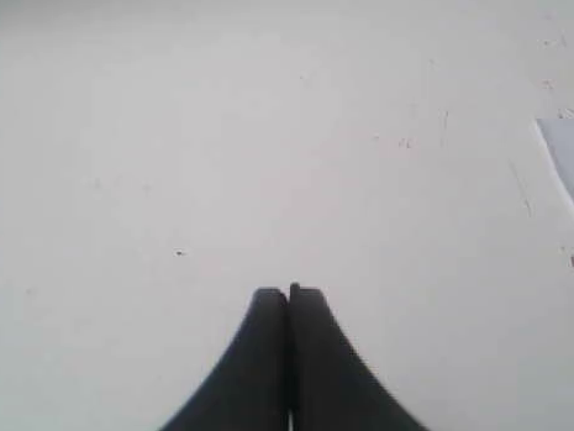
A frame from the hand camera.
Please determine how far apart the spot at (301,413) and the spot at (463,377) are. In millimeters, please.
approx. 184 mm
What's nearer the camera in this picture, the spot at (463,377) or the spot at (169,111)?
the spot at (463,377)
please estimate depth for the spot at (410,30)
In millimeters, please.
approx. 431 mm
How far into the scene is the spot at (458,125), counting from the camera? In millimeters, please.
approx. 355 mm
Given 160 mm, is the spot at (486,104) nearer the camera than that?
no
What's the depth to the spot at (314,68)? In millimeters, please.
approx. 401 mm
